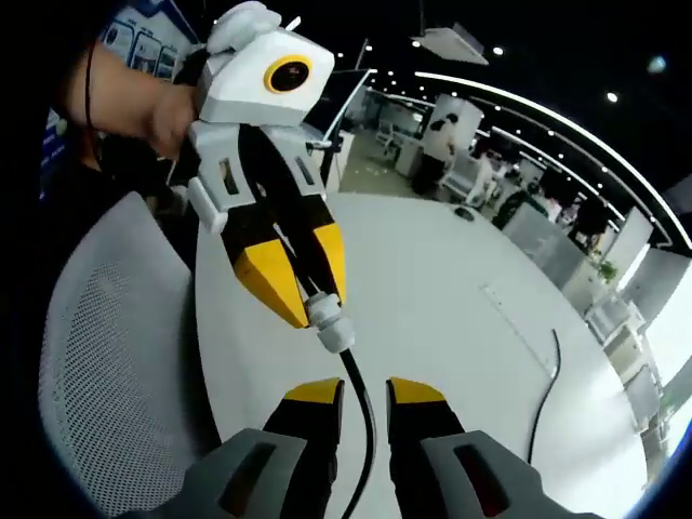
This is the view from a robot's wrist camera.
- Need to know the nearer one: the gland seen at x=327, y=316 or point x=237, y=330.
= gland seen at x=327, y=316
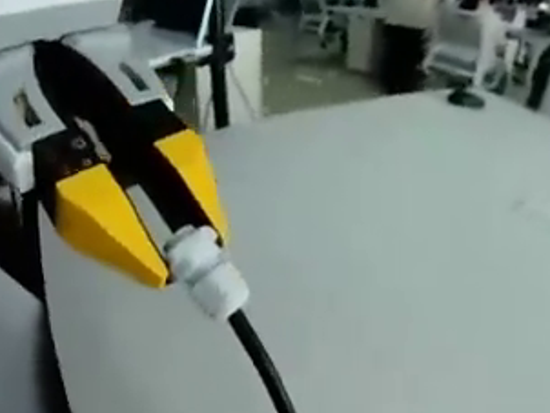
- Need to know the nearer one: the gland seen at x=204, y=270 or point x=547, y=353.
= gland seen at x=204, y=270
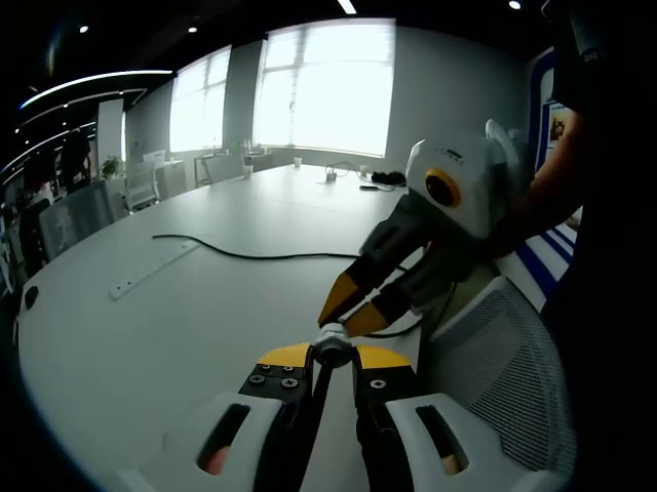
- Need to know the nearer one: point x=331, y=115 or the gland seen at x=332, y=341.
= gland seen at x=332, y=341
